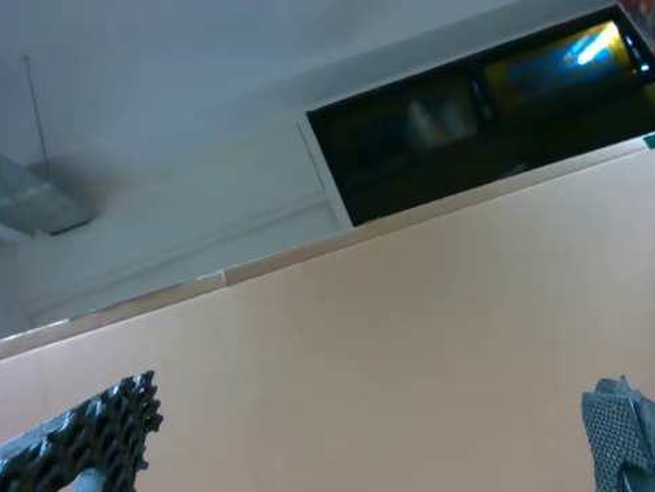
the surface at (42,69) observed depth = 93.4 in.
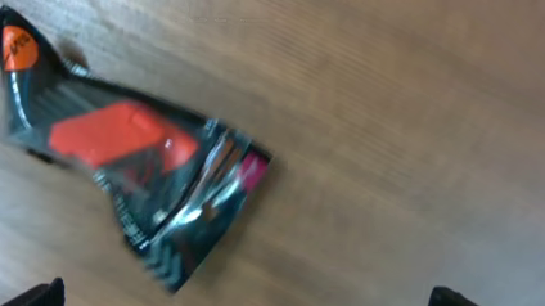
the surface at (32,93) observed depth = 6.9 in.
